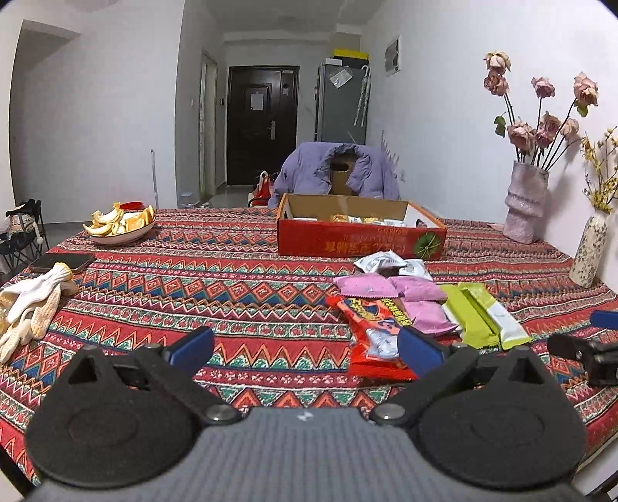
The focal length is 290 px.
depth of the spot at pixel (124,213)
[A] 0.62 m
[B] 0.35 m
A
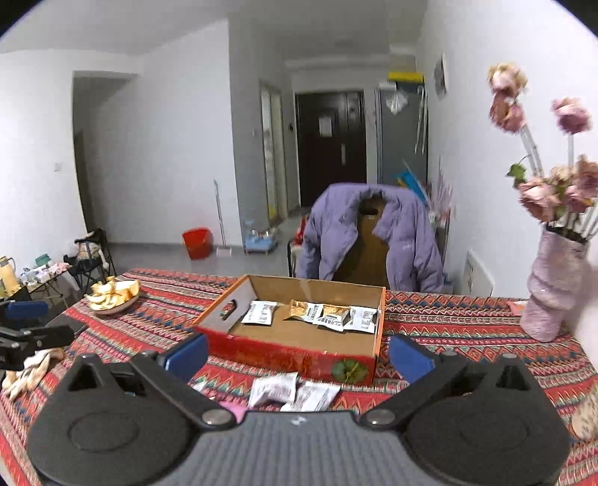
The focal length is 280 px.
depth of the spot at pixel (218,116)
[A] 2.46 m
[B] 1.25 m
A
